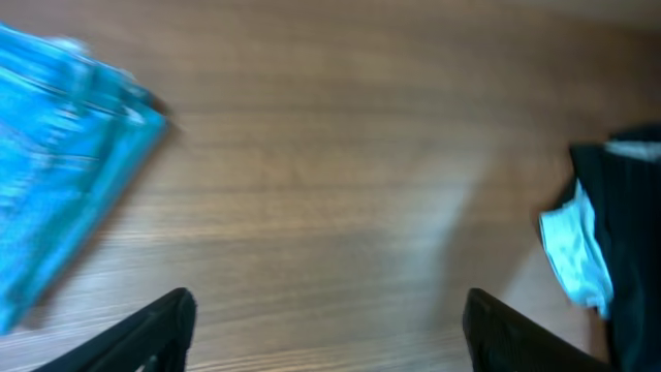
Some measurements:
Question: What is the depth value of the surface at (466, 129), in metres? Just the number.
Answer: 0.489

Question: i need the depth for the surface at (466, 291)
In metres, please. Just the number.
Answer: 0.429

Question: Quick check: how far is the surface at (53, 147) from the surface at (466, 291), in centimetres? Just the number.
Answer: 46.5

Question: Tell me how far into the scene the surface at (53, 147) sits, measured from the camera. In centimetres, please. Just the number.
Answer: 27.7

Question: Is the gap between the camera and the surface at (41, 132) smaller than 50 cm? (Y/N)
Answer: Y

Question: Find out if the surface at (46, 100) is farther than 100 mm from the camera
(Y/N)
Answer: Y

